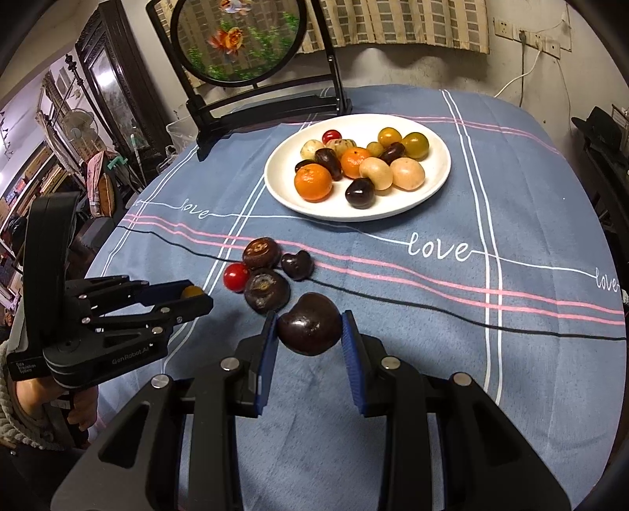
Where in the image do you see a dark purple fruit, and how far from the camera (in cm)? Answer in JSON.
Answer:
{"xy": [309, 329], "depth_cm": 10.9}

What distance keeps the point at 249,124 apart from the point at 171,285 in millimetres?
447

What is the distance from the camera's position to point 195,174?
18.10 inches

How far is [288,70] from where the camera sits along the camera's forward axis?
89.0 cm

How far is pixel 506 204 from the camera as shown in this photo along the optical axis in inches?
8.43

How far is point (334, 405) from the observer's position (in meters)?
0.165

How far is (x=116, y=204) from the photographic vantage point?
143.6 cm

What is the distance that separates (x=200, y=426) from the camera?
4.5cm

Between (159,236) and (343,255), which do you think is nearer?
(343,255)

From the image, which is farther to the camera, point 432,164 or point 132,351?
point 432,164

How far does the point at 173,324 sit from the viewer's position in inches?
5.68

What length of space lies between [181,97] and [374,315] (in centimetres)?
168.8

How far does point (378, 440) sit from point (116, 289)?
239 mm

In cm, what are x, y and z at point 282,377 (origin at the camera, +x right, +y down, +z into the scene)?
(-2.6, 10.6, 19.1)

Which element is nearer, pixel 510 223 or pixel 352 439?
pixel 352 439

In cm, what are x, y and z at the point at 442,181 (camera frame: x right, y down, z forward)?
(14.4, -8.3, 22.9)

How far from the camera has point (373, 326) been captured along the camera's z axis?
0.198 meters

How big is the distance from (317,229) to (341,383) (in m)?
0.171
